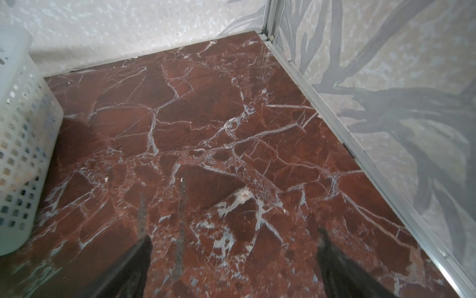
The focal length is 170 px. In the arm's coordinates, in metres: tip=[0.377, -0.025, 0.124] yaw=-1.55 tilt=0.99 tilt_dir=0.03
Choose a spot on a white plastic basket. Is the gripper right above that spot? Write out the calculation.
White plastic basket: at (35, 117)
Going straight down, the gripper lands at: (232, 250)
Error right in the picture: about -0.250 m
Error up in the picture: about 0.141 m
Picture right, in the arm's axes = (cos(yaw), sin(yaw)) = (cos(-1.55), sin(-1.55)) = (0.021, -1.000)
Picture up, in the arm's axes = (-sin(yaw), cos(yaw)) = (1.000, 0.021)
Move = error right * picture right + error up * picture up = -0.250 * (0.021, -1.000) + 0.141 * (1.000, 0.021) = (0.136, 0.253) m
Goal = tip + move = (0.377, -0.025) + (0.136, 0.253) = (0.513, 0.228) m
Distance to move = sqrt(0.136^2 + 0.253^2) = 0.287 m
Lined up (within 0.02 m)? 0.287 >= 0.02, so no
